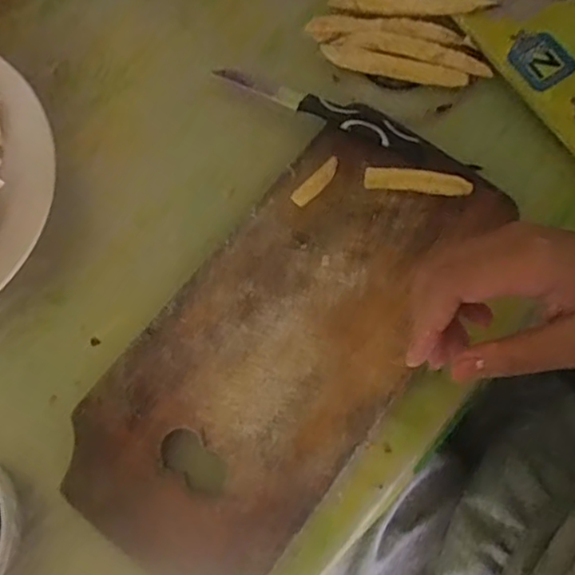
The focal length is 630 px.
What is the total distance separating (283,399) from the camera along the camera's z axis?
1.161 feet

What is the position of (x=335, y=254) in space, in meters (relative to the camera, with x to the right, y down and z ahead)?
(0.029, -0.020, 0.379)

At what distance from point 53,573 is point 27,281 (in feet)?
0.551

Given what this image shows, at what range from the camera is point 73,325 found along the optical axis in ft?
1.242

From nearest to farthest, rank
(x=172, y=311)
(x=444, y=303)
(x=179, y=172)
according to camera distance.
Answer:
1. (x=444, y=303)
2. (x=172, y=311)
3. (x=179, y=172)

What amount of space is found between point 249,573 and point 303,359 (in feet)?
0.382

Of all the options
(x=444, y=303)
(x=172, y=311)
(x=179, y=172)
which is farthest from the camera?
(x=179, y=172)

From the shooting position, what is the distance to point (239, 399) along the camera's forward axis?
1.158ft

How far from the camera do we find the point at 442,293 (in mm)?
275

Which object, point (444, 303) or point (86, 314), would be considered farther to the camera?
point (86, 314)

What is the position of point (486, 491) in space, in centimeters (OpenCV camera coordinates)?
(14.2, 14.6, 45.0)

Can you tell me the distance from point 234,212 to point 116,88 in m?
0.121

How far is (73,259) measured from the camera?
1.287 ft

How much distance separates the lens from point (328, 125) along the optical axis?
15.85 inches

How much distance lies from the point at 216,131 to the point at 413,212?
13.9 cm

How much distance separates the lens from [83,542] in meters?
0.340

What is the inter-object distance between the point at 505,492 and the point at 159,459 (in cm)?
25.4

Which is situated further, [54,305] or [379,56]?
[379,56]

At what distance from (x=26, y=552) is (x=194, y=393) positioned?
0.122 metres

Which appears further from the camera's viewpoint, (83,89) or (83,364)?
(83,89)

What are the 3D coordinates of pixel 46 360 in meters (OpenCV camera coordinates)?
(-0.143, 0.043, 0.370)

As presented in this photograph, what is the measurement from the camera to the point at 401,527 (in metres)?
0.457

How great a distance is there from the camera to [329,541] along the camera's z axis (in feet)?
1.137
